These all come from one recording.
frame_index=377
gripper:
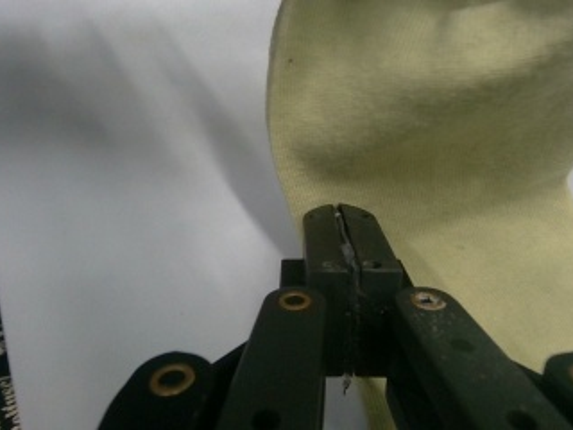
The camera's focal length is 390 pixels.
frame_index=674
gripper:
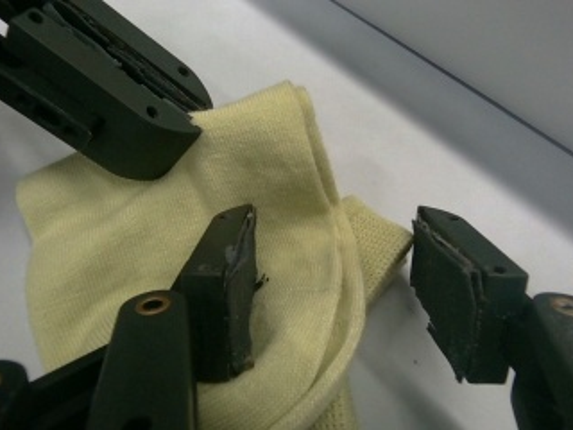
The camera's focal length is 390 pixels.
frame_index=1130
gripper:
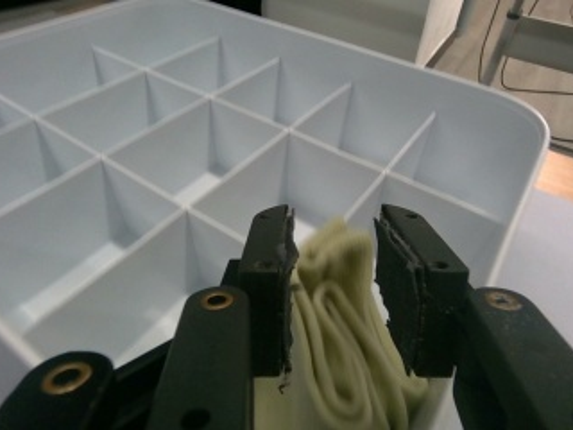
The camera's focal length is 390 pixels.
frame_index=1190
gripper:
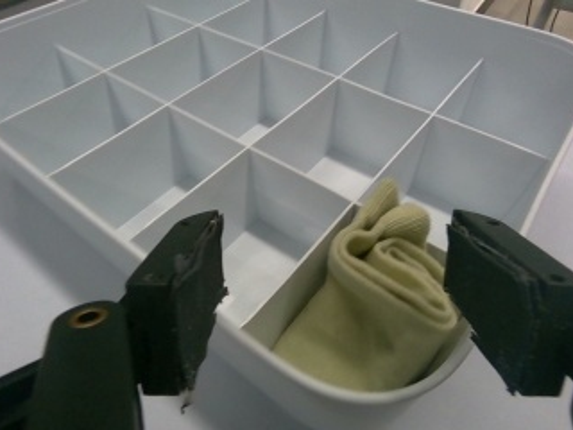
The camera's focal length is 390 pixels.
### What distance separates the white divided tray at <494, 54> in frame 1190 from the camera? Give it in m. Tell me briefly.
About 0.236 metres.

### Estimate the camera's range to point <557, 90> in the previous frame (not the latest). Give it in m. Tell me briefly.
1.998 metres or so.

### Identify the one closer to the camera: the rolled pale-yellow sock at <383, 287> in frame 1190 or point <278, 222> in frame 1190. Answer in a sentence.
I'd say the rolled pale-yellow sock at <383, 287> in frame 1190.

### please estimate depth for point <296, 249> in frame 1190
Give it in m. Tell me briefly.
Around 0.217 metres.

